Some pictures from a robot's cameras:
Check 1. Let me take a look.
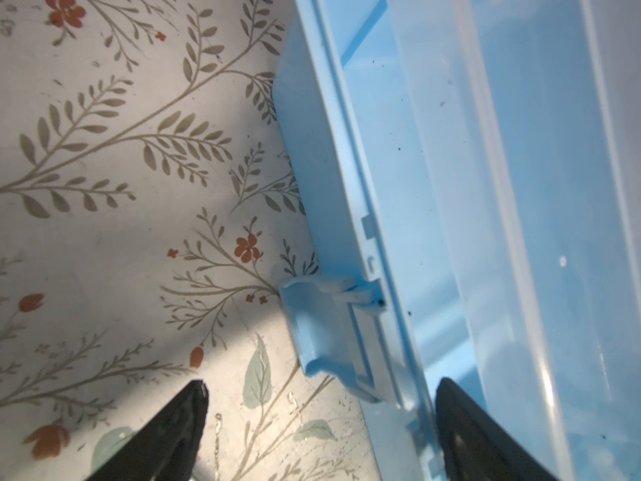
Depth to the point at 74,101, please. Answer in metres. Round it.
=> ~0.11 meters
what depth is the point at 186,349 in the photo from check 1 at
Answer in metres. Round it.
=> ~0.12 meters
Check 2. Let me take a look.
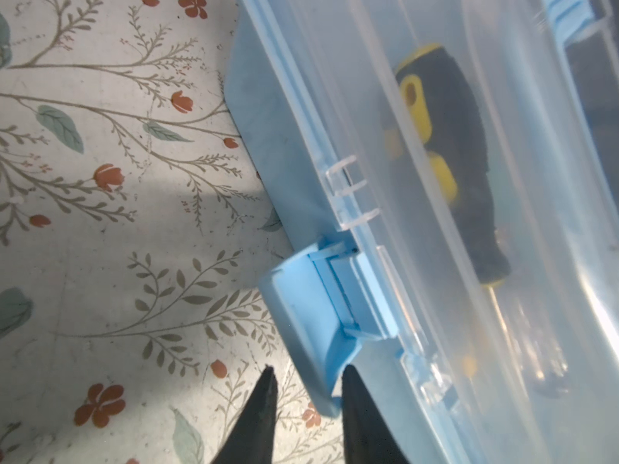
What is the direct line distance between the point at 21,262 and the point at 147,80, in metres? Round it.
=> ~0.10 meters
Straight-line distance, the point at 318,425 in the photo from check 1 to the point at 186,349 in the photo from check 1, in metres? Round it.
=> ~0.08 meters
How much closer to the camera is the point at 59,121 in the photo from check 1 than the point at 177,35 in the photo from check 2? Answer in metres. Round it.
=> 0.04 meters
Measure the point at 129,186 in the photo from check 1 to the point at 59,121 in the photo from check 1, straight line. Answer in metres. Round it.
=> ~0.03 meters
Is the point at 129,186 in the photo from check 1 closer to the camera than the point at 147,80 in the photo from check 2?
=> Yes
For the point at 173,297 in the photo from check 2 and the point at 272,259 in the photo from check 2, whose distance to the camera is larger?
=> The point at 272,259 in the photo from check 2
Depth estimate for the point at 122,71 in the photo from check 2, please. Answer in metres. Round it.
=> ~0.13 meters
